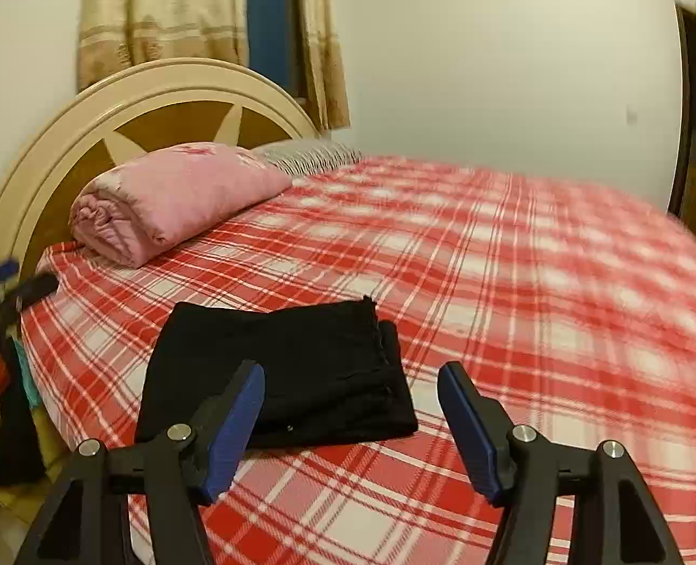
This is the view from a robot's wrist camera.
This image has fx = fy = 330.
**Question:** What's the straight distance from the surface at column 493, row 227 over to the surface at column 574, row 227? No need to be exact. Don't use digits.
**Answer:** Two hundred sixty-seven millimetres

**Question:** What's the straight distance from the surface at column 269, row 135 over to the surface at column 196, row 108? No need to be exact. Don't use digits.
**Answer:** Four hundred fifty-seven millimetres

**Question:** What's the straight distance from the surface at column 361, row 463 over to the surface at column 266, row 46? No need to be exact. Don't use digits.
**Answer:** One thousand eight hundred forty-five millimetres

